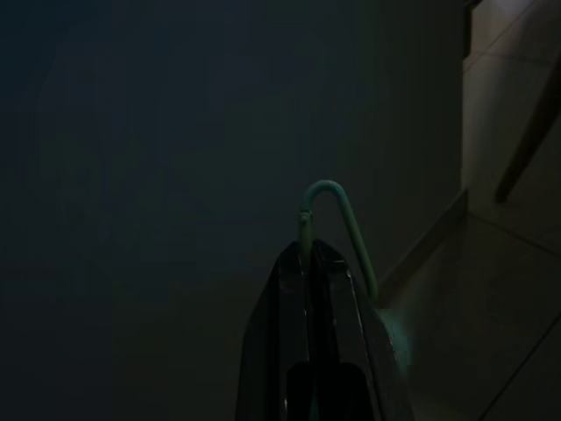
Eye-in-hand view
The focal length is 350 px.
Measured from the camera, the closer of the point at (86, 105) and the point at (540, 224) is the point at (86, 105).
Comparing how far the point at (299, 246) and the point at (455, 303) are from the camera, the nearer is the point at (299, 246).
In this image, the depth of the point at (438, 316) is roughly 78.9 cm.
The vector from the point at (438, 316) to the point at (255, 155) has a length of 64.0 cm.
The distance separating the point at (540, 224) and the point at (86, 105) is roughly 94.5 cm.
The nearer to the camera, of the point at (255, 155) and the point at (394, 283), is the point at (255, 155).
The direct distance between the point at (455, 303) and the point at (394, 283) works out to 14.4 cm.
